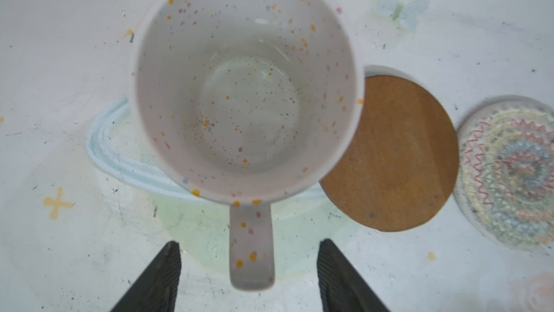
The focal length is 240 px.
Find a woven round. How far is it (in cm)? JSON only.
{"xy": [523, 188], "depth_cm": 17.9}
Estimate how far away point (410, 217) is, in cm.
17.4
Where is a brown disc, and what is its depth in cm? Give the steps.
Location: (390, 182)
Edge pixels: (368, 226), (427, 92)
Apparent span = √((427 - 368)² + (226 - 92)²) = 146 px
Physical span ≈ 10.7 cm
Distance = focal length · physical span / apparent span = 240 · 10.7 / 146 = 17.6 cm
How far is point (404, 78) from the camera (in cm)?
18.4
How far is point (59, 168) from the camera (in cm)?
19.2
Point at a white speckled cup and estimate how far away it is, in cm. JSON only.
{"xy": [248, 72], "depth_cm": 17.7}
